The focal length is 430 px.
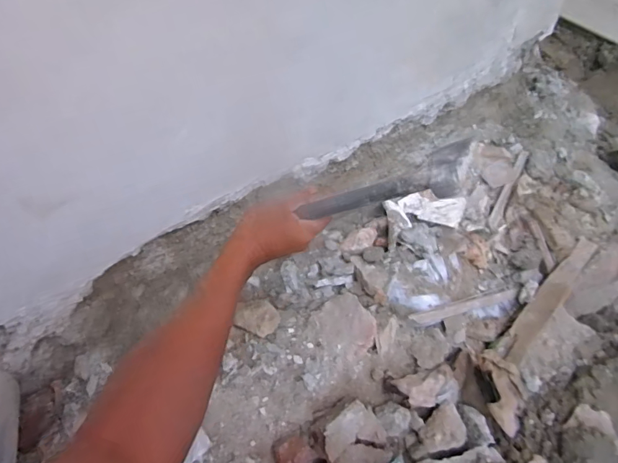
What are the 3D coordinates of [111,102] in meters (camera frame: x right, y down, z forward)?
(-0.198, -0.130, 0.432)

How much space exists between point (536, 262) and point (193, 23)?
67.9 cm

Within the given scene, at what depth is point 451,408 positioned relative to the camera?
2.083 ft

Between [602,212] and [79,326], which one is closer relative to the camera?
[79,326]

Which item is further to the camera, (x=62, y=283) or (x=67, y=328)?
(x=67, y=328)

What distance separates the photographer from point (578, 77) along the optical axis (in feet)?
3.620

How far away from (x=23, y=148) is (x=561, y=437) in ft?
2.471

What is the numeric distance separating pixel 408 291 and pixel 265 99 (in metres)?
0.396

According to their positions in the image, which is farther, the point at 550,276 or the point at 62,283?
the point at 550,276

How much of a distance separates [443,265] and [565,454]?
1.060ft

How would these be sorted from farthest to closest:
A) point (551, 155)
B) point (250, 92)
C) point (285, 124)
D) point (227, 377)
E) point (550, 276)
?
point (551, 155) > point (550, 276) > point (227, 377) > point (285, 124) > point (250, 92)

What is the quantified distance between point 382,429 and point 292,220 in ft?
1.198

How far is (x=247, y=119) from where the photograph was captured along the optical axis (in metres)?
0.553

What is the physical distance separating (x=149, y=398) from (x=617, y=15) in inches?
57.41

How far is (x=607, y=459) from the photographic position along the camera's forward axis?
1.875ft

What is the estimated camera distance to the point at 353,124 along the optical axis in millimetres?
697

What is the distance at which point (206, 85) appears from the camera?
486mm

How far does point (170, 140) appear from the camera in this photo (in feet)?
1.648

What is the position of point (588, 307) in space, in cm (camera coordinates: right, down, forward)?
(50.4, 13.8, 77.7)

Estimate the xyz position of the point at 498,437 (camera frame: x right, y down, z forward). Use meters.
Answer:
(0.284, 0.308, 0.644)

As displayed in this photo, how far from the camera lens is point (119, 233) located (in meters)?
0.544

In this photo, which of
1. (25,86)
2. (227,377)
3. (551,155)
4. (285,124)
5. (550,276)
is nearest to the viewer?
(25,86)

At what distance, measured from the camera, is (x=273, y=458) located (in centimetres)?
61.5
